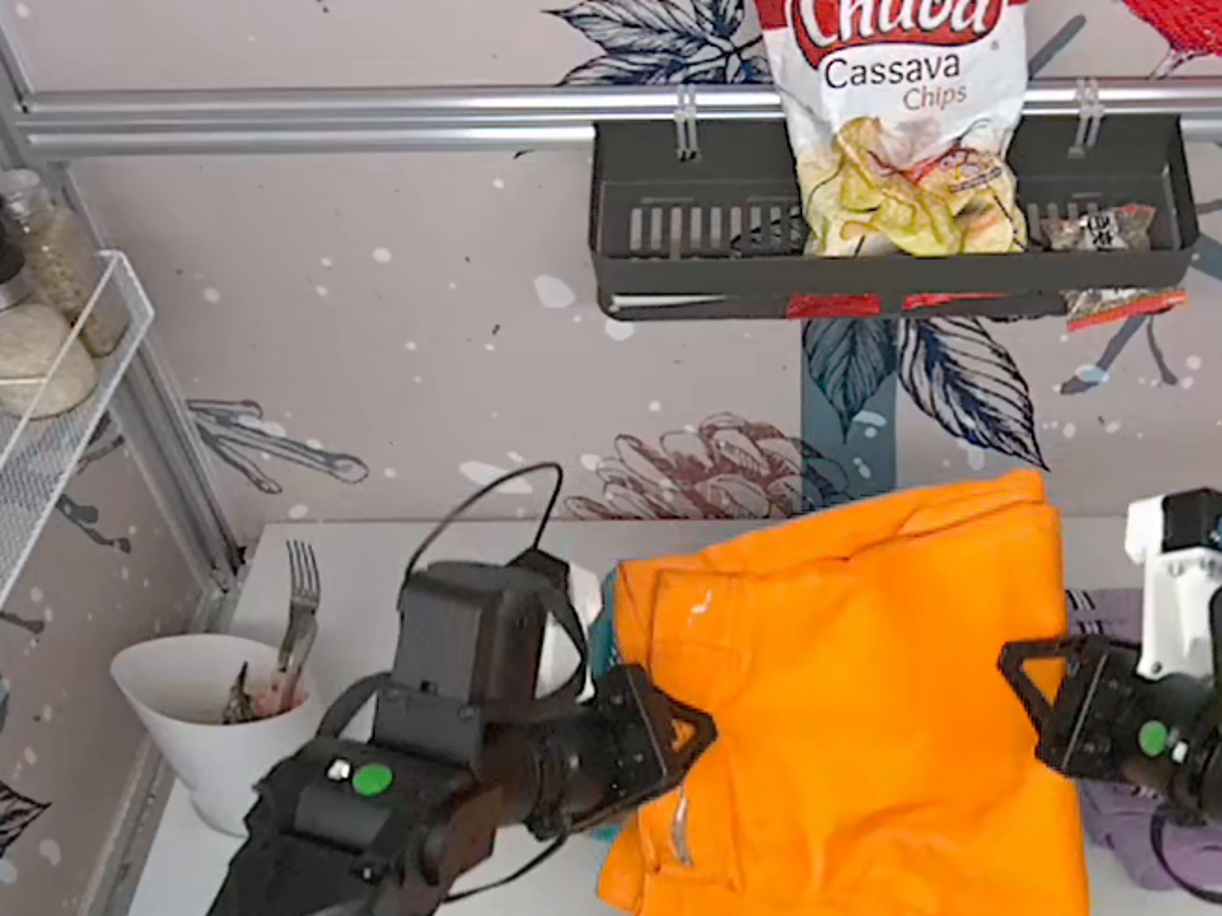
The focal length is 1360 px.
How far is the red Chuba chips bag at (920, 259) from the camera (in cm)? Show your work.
Opposite edges: (818, 262), (1021, 256)
True span ~ 13.4 cm
Apparent span = sqrt((1021 - 818)**2 + (262 - 256)**2) = 203 px
Depth = focal length * true span / apparent span = 1360 * 13.4 / 203 = 89.8 cm
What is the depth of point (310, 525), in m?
1.26
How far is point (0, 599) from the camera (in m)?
0.77
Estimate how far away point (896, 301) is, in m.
0.92
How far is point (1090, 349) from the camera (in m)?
1.17
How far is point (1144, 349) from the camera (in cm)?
116.2
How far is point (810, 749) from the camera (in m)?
0.78
